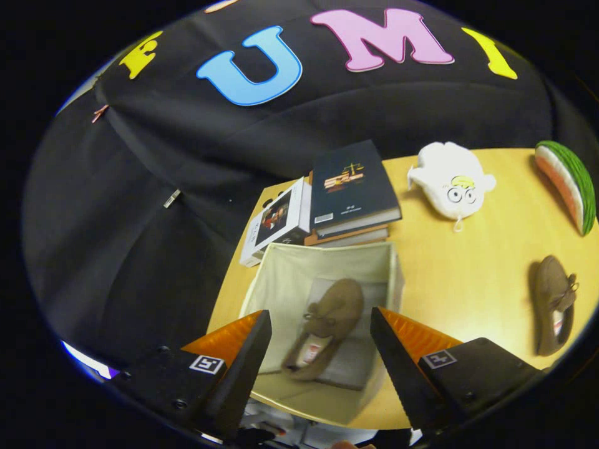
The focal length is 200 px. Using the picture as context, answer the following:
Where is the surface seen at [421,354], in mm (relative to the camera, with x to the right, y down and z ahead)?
(57, 73, 67)

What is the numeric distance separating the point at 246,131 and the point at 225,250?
0.723 meters

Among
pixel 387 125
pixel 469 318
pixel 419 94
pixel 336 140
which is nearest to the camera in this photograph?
pixel 469 318

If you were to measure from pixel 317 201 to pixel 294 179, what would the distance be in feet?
1.474

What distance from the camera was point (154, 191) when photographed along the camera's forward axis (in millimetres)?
839

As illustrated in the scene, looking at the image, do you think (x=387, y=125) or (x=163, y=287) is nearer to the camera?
(x=387, y=125)

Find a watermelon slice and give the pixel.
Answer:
(568, 184)

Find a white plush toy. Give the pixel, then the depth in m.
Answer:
[453, 181], 0.301 m

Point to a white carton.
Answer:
[278,221]

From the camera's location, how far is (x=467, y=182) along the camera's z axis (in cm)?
28.6

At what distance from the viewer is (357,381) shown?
9.28 inches

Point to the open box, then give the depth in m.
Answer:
[284,274], 0.332 m

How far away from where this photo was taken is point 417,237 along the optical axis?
38.3 cm

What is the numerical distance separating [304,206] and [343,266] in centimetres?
19.0

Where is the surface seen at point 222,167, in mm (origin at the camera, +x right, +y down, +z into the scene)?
(-347, -291, 836)

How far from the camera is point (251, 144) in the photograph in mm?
720

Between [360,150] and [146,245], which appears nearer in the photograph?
[360,150]

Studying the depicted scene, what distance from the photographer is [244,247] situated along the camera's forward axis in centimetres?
57.8

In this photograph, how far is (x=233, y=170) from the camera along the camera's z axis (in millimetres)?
847

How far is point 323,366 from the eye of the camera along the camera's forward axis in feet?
0.914

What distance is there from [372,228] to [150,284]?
0.937m
